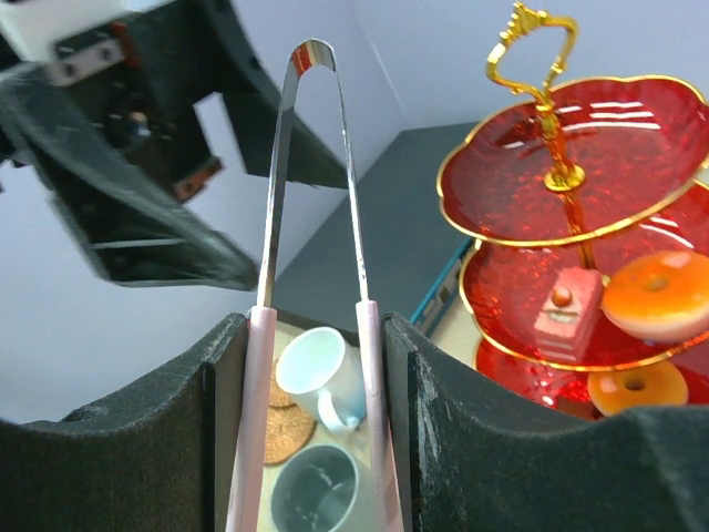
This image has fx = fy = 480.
the point at column 194, row 380 camera range = 0.09 m
distance camera to the point at column 418, row 233 = 0.67 m
Euclidean distance the point at column 543, row 36 to the point at column 202, row 388 = 0.73 m
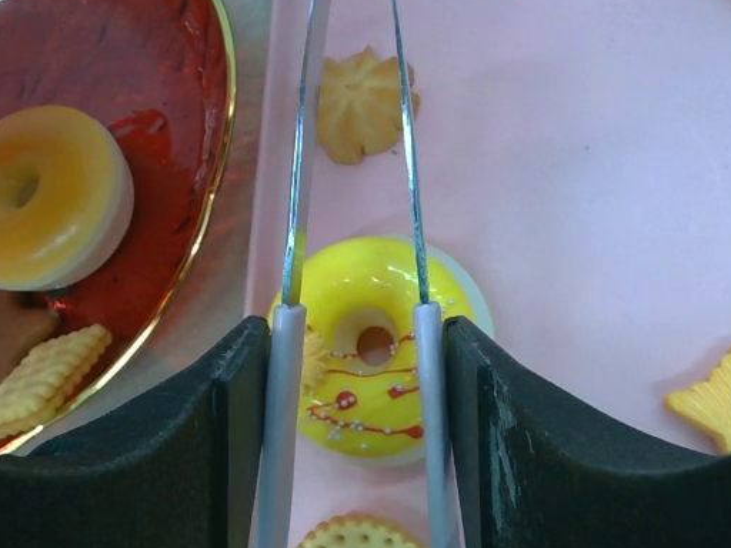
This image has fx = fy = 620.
the point at column 186, row 83 camera range = 0.24 m
distance camera to the point at column 27, row 508 = 0.05 m
Euclidean distance the point at column 27, row 508 to the point at column 339, row 277 = 0.13 m
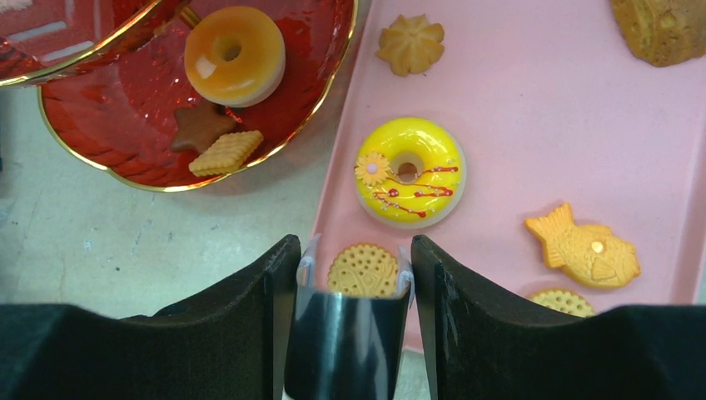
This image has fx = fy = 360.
the point at column 606, row 134 camera range = 0.22 m
distance camera to the point at column 445, row 163 = 0.21 m
Euclidean distance the point at column 445, row 163 to the point at column 606, row 134 = 0.11 m
